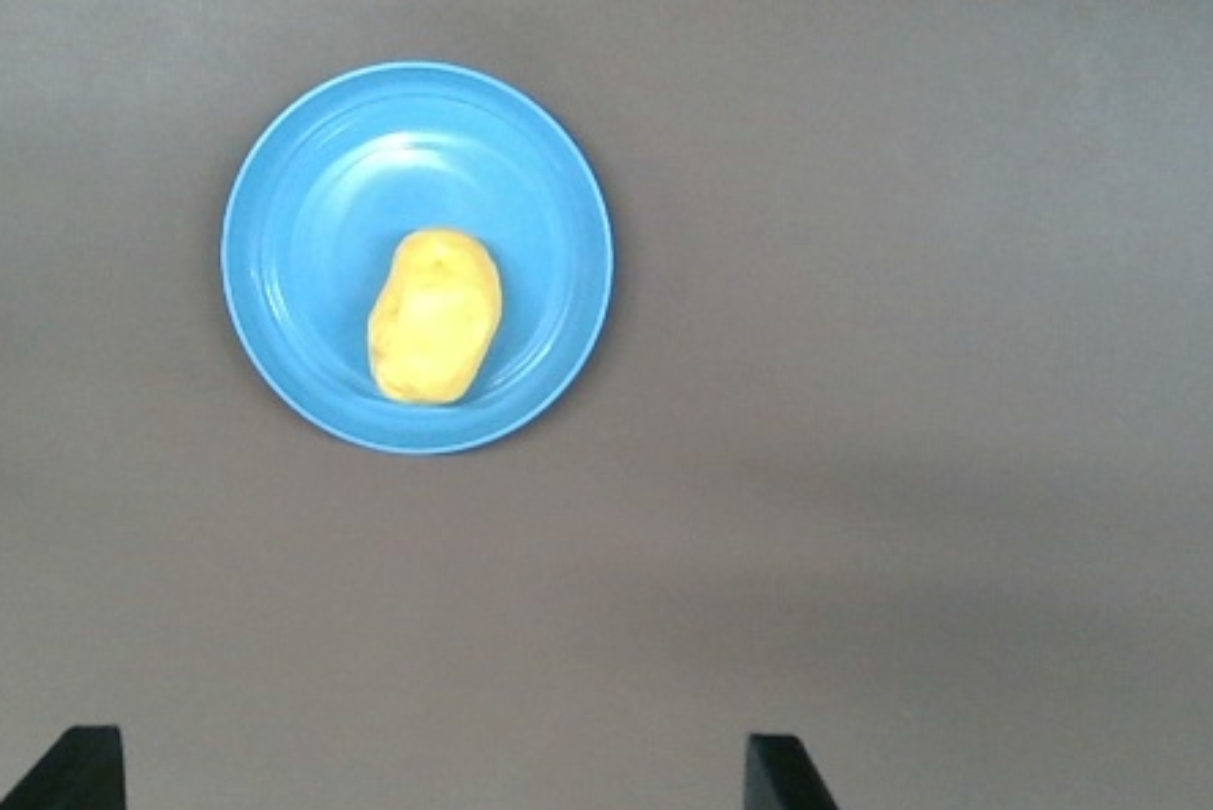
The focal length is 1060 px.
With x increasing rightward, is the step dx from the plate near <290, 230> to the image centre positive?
Yes
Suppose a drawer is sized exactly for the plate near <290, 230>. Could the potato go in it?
Yes
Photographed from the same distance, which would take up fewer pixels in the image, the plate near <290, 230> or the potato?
The potato
